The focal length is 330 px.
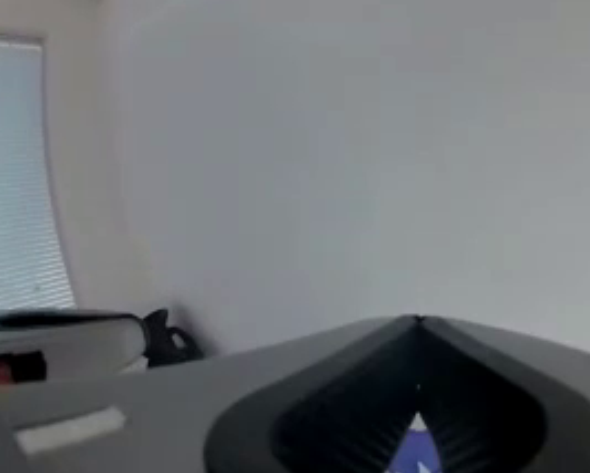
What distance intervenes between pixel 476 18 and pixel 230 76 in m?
0.598

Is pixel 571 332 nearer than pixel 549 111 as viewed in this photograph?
No

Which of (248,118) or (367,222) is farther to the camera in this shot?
(248,118)

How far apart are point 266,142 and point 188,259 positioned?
52.9 cm

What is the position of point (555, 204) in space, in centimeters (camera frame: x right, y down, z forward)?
(35.0, -2.9, 36.2)

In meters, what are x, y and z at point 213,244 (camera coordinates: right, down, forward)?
(-0.226, 0.024, 0.984)

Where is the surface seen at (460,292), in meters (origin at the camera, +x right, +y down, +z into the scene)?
(0.262, 0.103, 0.508)

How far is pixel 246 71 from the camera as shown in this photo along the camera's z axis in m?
0.743

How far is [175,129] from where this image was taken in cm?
101.6

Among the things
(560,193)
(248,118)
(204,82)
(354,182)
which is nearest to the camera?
(560,193)

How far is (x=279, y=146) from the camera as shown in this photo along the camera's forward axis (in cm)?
71.4

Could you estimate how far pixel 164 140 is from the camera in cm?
107.4

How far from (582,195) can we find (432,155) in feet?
0.776

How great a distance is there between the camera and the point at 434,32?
0.416 metres

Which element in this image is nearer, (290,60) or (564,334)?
(564,334)

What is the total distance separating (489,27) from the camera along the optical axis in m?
0.355

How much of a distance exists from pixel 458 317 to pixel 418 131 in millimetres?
323

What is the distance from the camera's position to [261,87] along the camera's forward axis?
0.716m

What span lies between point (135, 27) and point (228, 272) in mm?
973

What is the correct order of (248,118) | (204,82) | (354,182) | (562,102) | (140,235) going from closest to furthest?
(562,102) → (354,182) → (248,118) → (204,82) → (140,235)

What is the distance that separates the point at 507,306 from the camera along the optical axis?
0.457 metres

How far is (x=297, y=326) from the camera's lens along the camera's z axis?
81.8 cm

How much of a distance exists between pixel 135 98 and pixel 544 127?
4.300 ft
